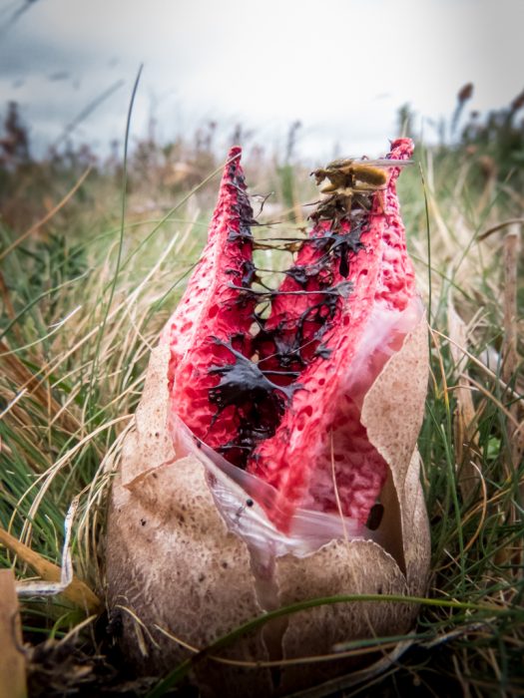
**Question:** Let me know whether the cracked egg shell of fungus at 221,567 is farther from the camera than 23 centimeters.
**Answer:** No

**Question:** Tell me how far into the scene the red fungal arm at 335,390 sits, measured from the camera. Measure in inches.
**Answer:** About 5.1 inches

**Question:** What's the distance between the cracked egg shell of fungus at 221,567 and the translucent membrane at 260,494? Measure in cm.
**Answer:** About 1.3 centimeters

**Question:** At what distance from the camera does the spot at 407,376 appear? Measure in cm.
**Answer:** About 12.9 centimeters

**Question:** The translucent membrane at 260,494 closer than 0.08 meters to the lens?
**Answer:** No

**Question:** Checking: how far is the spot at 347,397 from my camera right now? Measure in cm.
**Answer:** About 13.0 centimeters

